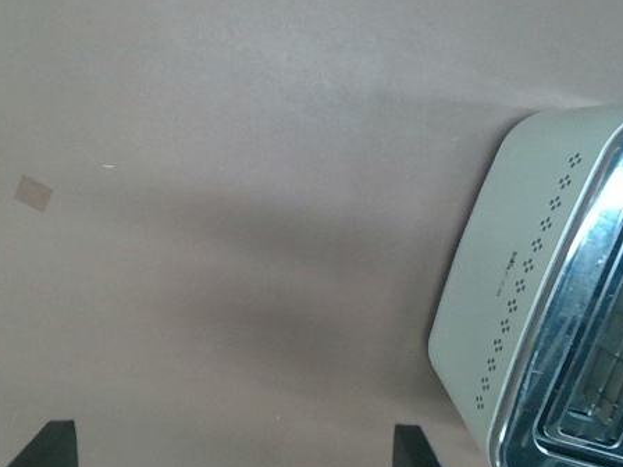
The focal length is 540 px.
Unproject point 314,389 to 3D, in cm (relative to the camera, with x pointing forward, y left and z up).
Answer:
(50.1, -0.3, -14.6)

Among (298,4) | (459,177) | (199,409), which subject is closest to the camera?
(298,4)

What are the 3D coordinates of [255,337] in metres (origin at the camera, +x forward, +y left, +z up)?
(0.490, 0.052, -0.095)

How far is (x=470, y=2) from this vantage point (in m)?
0.44

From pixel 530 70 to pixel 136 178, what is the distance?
0.34 m

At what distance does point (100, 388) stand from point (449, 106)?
406 millimetres

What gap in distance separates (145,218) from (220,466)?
25.0cm

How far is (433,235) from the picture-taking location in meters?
0.48

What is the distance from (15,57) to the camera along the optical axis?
17.30 inches

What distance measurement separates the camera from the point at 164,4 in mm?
436

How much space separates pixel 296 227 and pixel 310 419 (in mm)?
184

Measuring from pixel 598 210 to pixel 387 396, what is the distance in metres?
0.28

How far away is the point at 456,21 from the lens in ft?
1.46

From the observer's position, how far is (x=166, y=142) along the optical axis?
45.6 centimetres

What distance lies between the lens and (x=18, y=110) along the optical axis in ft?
1.47

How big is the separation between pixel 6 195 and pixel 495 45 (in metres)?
0.44

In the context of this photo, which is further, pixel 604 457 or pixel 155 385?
pixel 155 385

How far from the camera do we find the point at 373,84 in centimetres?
45.3

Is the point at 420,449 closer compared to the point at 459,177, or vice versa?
the point at 420,449

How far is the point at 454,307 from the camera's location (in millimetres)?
443

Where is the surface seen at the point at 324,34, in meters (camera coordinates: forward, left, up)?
(0.444, -0.010, 0.164)

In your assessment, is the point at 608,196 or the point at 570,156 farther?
the point at 570,156

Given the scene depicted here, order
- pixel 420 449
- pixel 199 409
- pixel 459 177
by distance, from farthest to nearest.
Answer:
1. pixel 199 409
2. pixel 459 177
3. pixel 420 449
